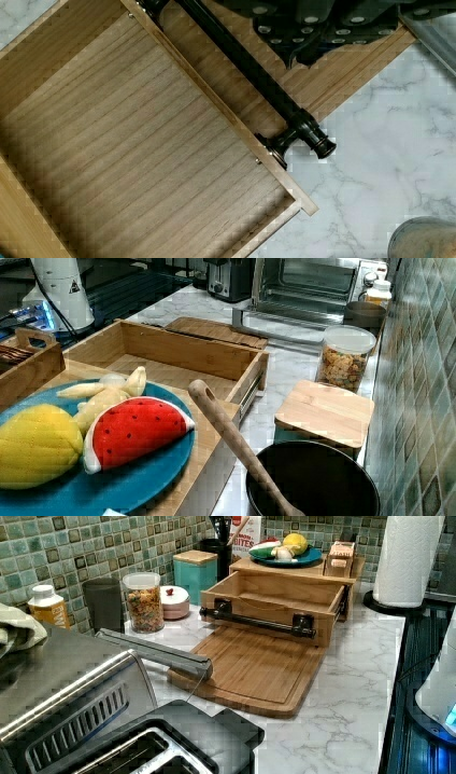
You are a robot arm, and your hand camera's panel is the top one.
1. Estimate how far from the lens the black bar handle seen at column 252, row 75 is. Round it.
approx. 15 inches
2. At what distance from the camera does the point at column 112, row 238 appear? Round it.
approx. 17 inches
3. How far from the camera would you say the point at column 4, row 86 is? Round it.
approx. 17 inches
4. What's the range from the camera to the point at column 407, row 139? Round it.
approx. 17 inches
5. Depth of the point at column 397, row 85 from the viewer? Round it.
approx. 17 inches
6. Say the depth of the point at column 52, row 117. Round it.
approx. 18 inches
